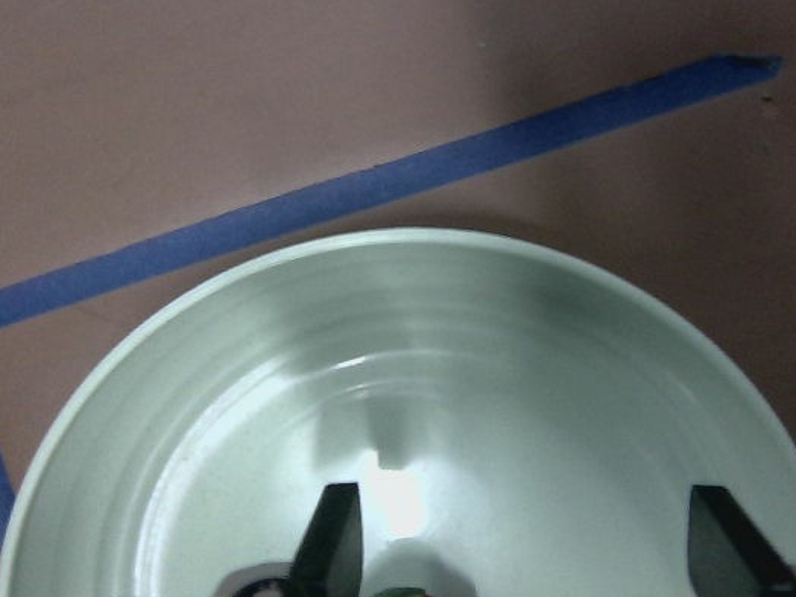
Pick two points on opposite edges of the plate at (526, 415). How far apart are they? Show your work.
Physical size ≈ 17.0 cm
Opposite edges: (46, 440), (789, 440)
Size in the image = 789 − 46 = 743 px
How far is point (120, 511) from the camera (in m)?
0.180
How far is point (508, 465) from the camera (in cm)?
18.5
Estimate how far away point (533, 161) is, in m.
0.184
